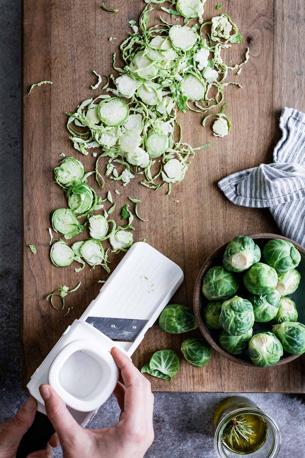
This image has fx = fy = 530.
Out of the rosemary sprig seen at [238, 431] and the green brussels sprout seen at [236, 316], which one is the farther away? The rosemary sprig is the farther one.
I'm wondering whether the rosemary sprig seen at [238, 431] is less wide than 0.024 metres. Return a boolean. False
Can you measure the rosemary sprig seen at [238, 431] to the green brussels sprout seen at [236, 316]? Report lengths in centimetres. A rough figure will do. About 22 centimetres, straight-line.
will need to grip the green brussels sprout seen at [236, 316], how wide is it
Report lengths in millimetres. My estimate is 36 millimetres.
